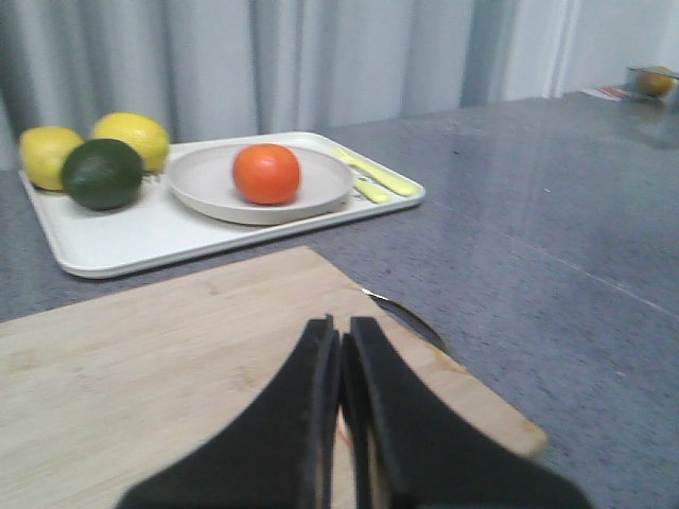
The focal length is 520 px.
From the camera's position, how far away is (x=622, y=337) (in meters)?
0.39

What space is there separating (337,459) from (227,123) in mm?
591

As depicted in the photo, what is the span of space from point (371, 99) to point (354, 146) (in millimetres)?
174

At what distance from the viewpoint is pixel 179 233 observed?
47.9cm

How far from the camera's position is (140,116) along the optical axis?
22.87 inches

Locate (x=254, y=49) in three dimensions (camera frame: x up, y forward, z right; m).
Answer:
(0.257, 0.740, -0.122)

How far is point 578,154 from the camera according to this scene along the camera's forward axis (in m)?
0.81

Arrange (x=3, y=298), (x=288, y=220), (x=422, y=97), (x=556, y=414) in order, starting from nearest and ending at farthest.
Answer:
(x=556, y=414) → (x=3, y=298) → (x=288, y=220) → (x=422, y=97)

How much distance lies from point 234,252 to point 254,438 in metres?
0.40

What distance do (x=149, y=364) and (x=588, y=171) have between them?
2.134 feet

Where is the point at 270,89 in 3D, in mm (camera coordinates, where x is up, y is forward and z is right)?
(213, 785, -106)

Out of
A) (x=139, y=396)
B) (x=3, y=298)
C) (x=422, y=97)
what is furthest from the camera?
(x=422, y=97)

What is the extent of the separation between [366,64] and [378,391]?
84.4 centimetres

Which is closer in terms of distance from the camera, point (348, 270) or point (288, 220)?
point (348, 270)

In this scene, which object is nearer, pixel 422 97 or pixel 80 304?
pixel 80 304

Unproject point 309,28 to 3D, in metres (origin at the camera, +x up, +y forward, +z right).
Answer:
(0.297, 0.765, -0.046)

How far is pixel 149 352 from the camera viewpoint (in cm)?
31.5

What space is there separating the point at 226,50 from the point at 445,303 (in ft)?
1.59

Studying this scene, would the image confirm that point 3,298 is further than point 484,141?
No

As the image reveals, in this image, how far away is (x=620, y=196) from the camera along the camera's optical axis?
2.144 ft

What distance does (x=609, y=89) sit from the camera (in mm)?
1311

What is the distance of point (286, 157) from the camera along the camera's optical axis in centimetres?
52.5

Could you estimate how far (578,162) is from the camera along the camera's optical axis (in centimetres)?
76.9
